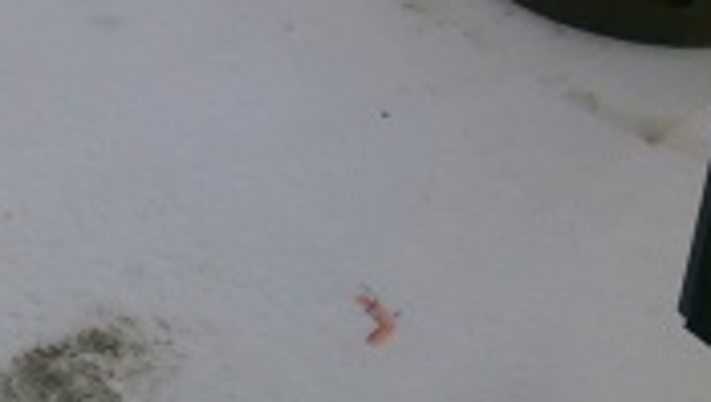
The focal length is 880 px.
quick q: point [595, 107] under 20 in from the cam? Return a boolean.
true
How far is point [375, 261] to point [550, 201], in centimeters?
4.5 cm
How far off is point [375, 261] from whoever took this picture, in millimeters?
172 mm
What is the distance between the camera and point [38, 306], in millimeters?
148 mm
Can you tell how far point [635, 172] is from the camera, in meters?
0.208 m
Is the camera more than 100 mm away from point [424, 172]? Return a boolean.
true
